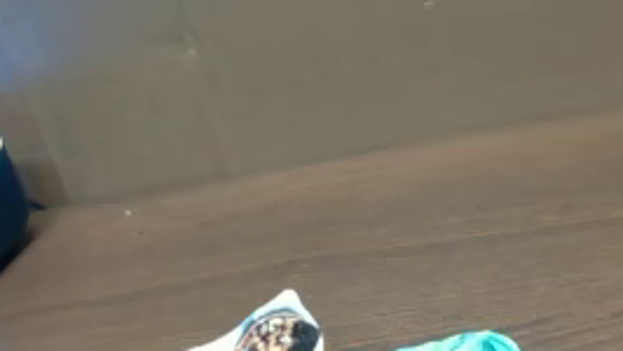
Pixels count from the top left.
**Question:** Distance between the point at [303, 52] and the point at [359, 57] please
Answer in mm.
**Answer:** 45 millimeters.

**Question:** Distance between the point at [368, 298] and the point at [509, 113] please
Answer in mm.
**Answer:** 247 millimeters.

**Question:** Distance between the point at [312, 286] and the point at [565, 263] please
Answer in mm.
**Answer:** 154 millimeters.

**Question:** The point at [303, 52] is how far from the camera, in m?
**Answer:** 0.610 meters.

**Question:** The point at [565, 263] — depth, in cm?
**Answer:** 42.7 centimeters.

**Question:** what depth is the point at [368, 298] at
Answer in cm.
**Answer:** 44.6 centimeters.

